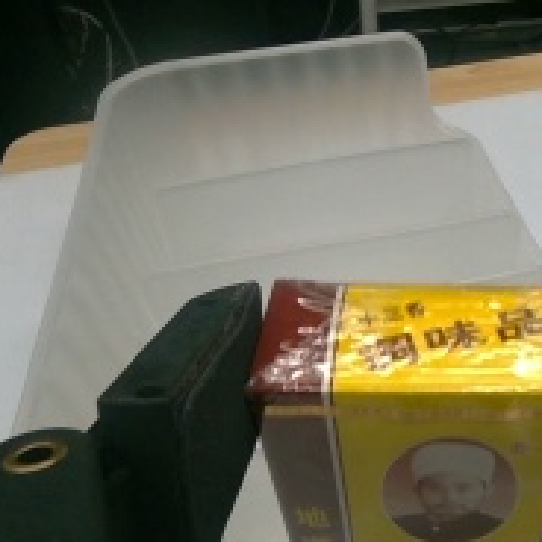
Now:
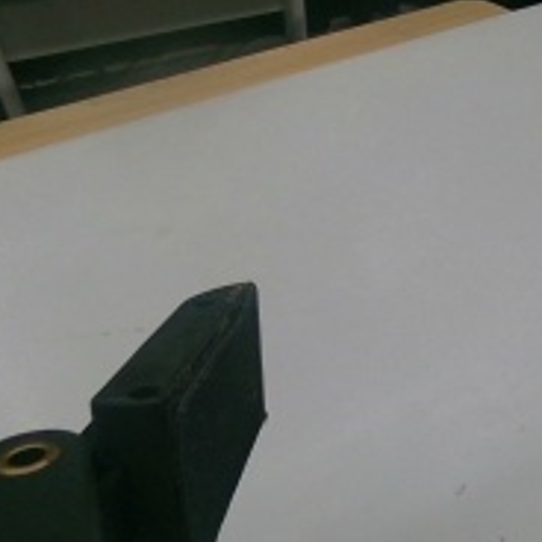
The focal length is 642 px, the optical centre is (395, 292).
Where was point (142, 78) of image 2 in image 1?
[476, 41]
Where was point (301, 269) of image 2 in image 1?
out of view
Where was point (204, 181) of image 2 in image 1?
out of view
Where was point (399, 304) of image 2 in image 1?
out of view
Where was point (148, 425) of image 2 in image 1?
on the gripper
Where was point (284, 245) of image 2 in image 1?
out of view
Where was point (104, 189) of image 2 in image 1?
out of view
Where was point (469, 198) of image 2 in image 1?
out of view
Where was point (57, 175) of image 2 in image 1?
out of view
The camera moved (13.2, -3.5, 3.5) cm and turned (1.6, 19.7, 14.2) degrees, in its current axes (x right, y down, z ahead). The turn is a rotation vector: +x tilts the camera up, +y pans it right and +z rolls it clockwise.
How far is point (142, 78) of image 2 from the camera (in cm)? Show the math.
Same point in image 1: (476, 41)
Lens distortion: small
Without the rotation = (476, 41) rotated by (-1.6, -19.7, -14.2) degrees = (191, 69)
Shift in x = 191 - 142 = 49 px
Pixels from centre = 191 - 395 = -204 px
Depth = (focal length * move right - pixels from centre * move ahead) / shift = (642 * 13.2 - (-204) * 3.5) / 49 = (8474.4 - (-714)) / 49 = 9188.4 / 49 = 187.5 cm
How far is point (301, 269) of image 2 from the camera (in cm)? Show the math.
Same point in image 1: out of view, so can't triangulate
Depth by eye ~ 30.8 cm
